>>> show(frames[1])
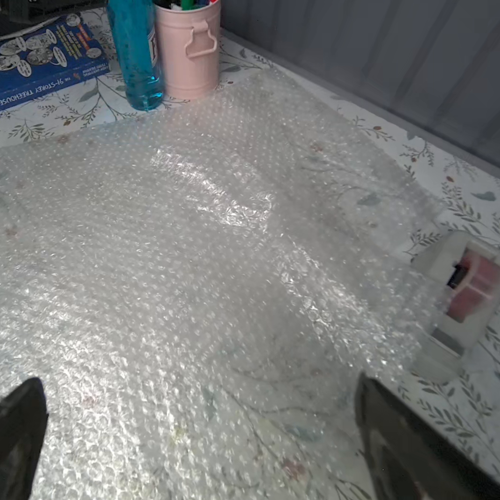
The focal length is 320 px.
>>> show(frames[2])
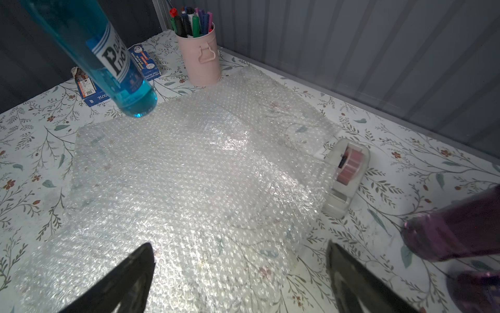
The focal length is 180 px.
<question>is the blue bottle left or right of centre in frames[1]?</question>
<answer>left</answer>
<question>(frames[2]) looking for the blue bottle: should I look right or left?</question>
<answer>left</answer>
